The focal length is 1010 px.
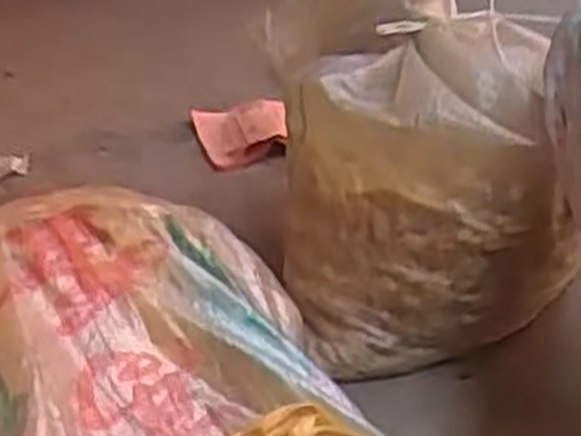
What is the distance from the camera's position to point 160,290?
916mm

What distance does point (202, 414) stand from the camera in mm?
880

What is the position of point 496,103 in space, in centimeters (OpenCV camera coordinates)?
(21.3, -11.9, 104.6)

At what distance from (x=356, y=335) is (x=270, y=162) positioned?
526 millimetres

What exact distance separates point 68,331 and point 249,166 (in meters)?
0.676

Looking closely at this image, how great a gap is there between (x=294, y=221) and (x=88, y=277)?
0.255 meters

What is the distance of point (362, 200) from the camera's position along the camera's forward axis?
1.021 metres

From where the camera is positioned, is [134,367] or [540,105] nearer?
[134,367]

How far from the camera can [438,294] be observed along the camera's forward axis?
999 mm

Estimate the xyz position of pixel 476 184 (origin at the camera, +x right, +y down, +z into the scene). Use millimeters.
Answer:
(183, -33, 989)

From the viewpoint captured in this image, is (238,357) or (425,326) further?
(425,326)

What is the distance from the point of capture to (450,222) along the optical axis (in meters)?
0.986

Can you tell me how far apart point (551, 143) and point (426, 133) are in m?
0.119

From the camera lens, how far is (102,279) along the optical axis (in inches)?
35.98

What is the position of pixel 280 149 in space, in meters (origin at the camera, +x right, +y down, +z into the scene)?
(-0.014, -0.099, 1.503)

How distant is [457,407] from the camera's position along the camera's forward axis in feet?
3.341

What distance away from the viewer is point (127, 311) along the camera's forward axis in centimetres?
90.2

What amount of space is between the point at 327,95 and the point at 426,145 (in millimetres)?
124

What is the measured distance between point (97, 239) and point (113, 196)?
0.063 meters

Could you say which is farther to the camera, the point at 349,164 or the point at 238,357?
the point at 349,164

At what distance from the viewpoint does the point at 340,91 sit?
1.028 m
